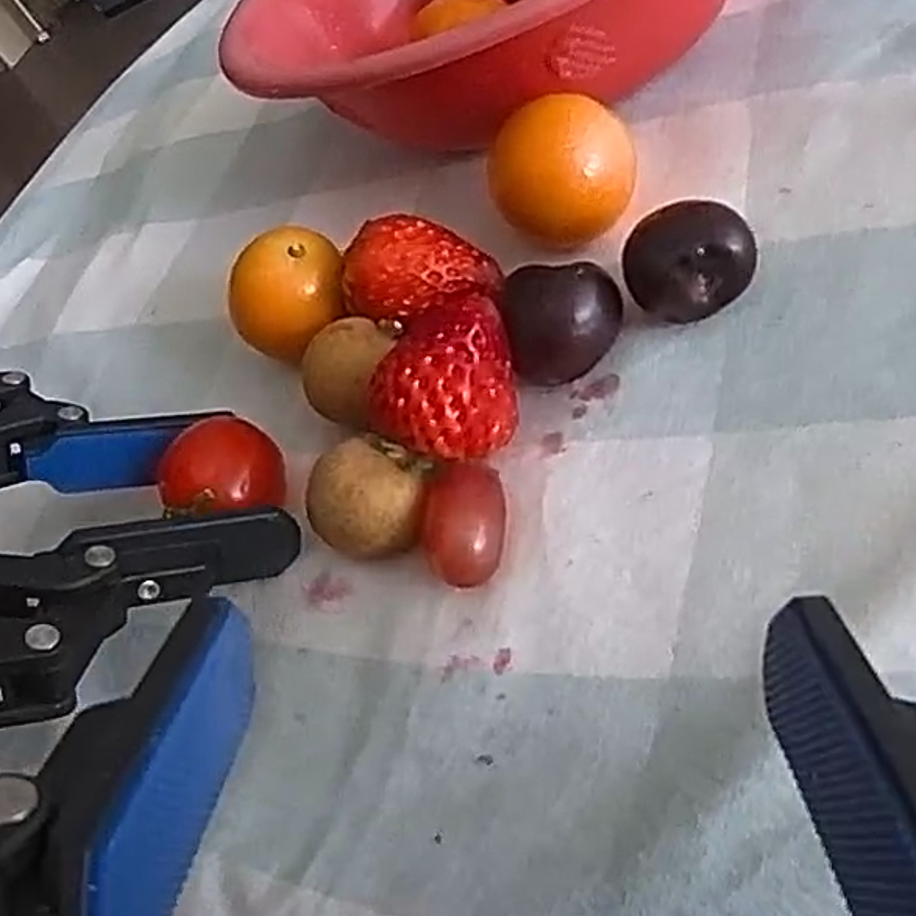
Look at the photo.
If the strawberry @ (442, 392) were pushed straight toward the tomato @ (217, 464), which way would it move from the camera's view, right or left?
left
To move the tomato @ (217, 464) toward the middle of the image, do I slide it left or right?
right
